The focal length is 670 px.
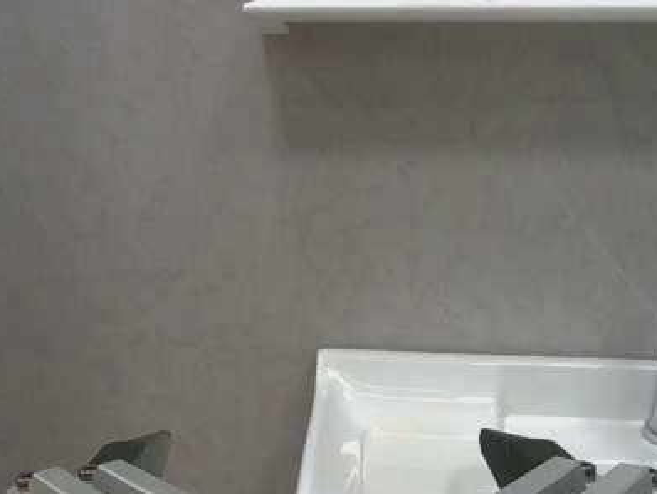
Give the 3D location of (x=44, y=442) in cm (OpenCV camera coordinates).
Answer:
(-38.3, 26.4, 85.7)

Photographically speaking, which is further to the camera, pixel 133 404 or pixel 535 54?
pixel 133 404

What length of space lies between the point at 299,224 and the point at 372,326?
0.152 meters

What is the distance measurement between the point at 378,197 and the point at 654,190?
1.007 ft

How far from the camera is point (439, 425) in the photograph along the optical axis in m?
0.740

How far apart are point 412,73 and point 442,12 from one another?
0.185 m

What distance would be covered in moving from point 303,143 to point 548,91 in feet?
0.902

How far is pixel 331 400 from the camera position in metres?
0.737

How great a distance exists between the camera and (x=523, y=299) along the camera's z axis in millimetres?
792

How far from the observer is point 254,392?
0.830m

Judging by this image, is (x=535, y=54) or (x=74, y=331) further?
(x=74, y=331)

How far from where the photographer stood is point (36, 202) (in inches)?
31.38

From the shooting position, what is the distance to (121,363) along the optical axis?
0.831m

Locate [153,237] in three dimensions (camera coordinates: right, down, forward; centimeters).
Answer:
(-21.3, -1.1, 79.9)

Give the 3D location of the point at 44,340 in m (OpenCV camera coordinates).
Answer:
(-0.367, 0.120, 0.829)

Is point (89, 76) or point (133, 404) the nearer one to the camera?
point (89, 76)

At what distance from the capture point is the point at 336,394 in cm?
75.2

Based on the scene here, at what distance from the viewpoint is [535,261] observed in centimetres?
78.3

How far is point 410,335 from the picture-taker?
804 millimetres

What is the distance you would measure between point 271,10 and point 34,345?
20.37 inches

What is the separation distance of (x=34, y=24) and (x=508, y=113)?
0.548 m
